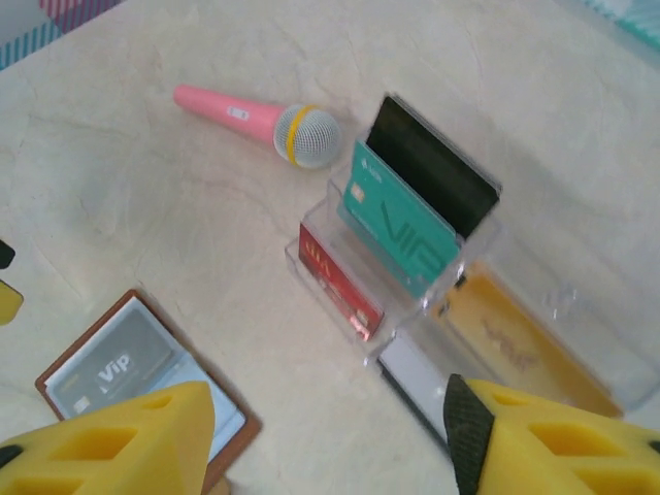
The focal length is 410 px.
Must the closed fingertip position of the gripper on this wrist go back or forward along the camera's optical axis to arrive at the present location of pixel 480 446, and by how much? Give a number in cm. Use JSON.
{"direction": "back", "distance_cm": 1.9}

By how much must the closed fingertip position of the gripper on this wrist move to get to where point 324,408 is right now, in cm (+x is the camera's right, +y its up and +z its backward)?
(-0.2, -7.8, -19.4)

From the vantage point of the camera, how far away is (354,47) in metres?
0.406

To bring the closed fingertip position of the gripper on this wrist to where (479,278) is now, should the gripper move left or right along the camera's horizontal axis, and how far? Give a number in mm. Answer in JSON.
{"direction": "right", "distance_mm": 78}

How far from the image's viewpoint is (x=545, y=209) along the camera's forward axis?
0.318 meters

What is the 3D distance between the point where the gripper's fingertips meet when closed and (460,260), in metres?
0.157

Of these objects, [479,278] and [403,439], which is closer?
[479,278]

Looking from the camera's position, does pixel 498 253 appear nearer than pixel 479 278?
No

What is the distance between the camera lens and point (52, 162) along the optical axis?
0.405m

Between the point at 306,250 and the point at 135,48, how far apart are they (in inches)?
13.21

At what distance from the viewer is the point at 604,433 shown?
6.5 centimetres

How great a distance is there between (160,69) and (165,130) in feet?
0.275

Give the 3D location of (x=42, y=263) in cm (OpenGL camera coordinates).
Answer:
(-25.5, -1.3, -36.2)

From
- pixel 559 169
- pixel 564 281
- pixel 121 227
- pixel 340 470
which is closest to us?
pixel 340 470

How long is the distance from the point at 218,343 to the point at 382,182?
0.178 meters

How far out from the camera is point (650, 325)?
278 millimetres

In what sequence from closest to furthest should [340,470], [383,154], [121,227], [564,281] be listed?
[383,154], [340,470], [564,281], [121,227]

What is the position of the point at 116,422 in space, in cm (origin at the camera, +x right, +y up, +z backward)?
(-3.7, -3.0, -7.0)

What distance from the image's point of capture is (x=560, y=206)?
0.318 meters

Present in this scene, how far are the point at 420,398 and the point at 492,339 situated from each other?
6.7 centimetres

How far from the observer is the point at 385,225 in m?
0.259

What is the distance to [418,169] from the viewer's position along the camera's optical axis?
0.231 meters

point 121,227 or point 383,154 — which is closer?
point 383,154

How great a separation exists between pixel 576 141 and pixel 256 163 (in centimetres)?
27.6

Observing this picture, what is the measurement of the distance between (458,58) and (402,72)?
55mm

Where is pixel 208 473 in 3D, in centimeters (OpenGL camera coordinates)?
(-7.9, -15.4, -27.4)

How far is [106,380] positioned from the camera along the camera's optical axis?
0.997ft
